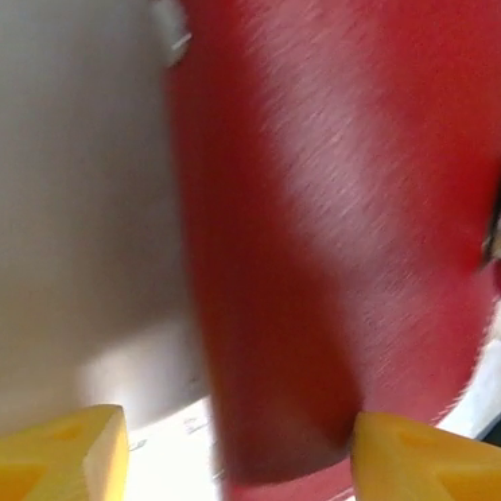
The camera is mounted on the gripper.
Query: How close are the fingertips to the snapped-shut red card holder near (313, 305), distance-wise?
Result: 1.1 inches
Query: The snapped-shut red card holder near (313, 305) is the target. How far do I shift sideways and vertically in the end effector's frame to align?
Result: right by 0.5 inches / up by 0.9 inches
